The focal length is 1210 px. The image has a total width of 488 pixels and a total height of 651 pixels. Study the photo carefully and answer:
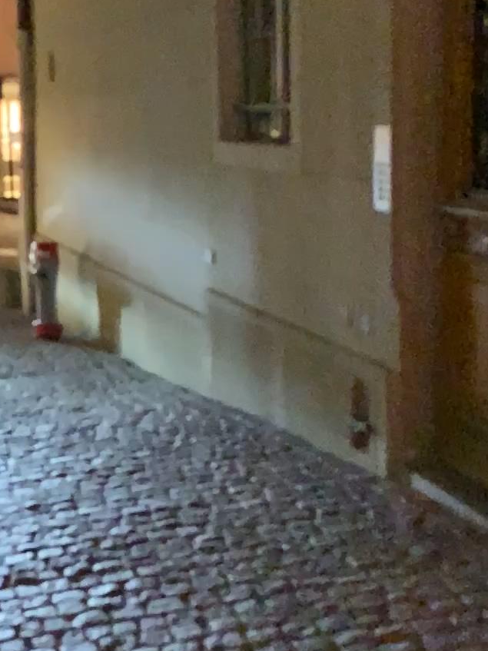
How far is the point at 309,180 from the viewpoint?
198 inches

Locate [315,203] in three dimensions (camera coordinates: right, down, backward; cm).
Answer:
(29, -50, -501)

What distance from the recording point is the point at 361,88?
4.58 meters

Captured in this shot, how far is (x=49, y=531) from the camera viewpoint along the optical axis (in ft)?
13.7

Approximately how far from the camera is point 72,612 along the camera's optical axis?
3.44 m

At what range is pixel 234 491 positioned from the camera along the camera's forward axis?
455 centimetres

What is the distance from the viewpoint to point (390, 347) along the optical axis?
14.7 feet

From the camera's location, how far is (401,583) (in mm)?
3520

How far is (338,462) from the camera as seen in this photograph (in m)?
4.90

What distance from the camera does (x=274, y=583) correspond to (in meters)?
3.57
